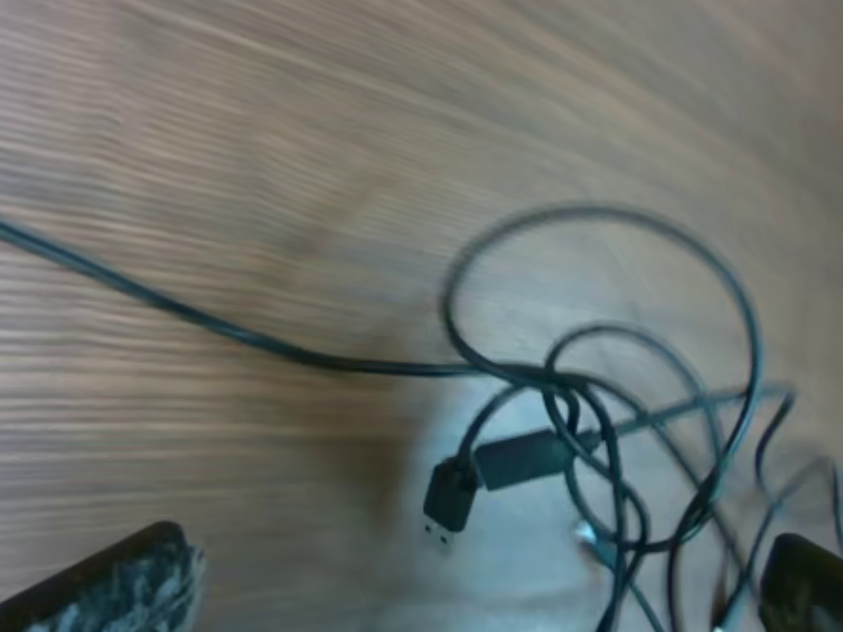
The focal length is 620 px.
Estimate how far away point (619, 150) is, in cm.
26.0
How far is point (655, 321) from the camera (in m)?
0.284
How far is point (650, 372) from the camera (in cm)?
28.3
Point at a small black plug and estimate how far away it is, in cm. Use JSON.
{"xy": [452, 483], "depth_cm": 21.6}
